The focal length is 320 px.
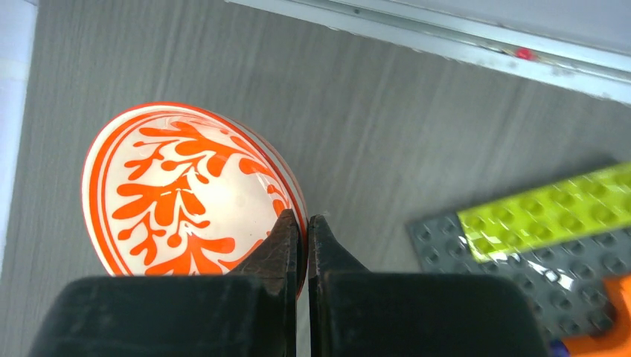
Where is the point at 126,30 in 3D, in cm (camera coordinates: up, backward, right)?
(13.1, -27.3, -15.9)

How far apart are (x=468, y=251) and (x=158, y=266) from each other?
0.18 metres

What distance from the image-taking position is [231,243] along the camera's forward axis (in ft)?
0.56

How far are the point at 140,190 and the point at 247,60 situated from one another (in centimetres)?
13.4

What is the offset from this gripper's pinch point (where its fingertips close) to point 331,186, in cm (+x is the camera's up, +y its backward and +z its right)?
(1.5, -8.9, 1.8)

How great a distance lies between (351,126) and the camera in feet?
0.76

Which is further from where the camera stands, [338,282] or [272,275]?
[272,275]

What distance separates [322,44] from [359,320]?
0.752ft

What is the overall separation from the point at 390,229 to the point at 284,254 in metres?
0.15

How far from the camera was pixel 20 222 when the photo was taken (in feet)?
1.07

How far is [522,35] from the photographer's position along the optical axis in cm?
19.6

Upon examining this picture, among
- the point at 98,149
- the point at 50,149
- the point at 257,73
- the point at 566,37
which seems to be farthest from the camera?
the point at 50,149

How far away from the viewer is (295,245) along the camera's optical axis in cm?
10.4

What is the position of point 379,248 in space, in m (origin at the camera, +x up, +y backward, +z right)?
(-0.048, -0.234, 0.049)

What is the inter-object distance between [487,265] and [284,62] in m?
0.20

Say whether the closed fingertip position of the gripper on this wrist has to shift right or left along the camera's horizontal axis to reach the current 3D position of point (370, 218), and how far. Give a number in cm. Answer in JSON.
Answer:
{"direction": "right", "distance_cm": 4.6}

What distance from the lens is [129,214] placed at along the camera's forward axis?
163 millimetres

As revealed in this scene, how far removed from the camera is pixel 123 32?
275 mm

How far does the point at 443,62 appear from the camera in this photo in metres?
0.21

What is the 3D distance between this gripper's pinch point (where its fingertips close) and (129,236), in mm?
92

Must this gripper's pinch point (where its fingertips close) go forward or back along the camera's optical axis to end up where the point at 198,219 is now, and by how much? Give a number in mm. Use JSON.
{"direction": "forward", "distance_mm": 21}

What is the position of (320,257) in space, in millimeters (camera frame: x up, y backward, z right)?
(-21, -91, 2)

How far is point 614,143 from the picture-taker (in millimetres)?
191

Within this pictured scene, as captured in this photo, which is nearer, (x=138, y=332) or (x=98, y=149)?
(x=138, y=332)

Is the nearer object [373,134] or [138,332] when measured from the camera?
[138,332]

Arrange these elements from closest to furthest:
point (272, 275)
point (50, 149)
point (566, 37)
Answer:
point (272, 275)
point (566, 37)
point (50, 149)

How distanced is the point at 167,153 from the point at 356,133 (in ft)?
0.42
